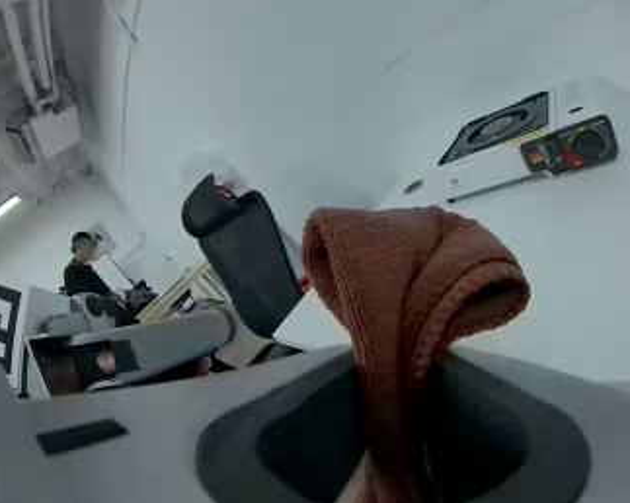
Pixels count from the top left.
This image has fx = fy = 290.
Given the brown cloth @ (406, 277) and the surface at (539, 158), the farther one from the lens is the surface at (539, 158).
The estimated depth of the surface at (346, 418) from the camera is 9.0 cm.
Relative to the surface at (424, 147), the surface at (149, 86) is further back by 85.7 cm.
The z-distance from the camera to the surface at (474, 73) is 52.9 cm.
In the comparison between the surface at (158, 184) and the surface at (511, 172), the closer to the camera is the surface at (511, 172).
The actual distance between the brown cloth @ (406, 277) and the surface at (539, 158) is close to 40.8 cm.
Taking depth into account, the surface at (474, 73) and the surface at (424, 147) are 26.6 cm apart.
